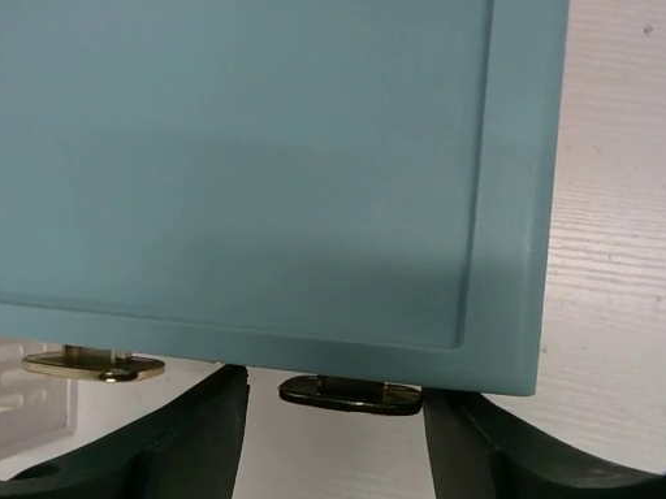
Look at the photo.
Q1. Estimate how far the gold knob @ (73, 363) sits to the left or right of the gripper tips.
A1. left by 7.5 cm

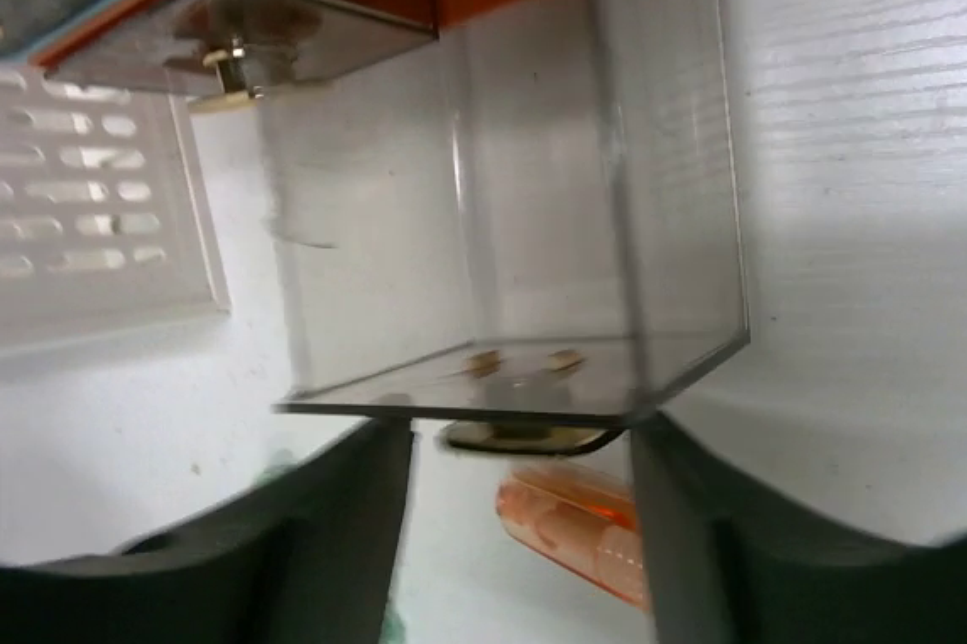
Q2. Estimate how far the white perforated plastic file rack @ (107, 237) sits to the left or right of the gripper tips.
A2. left by 15.0 cm

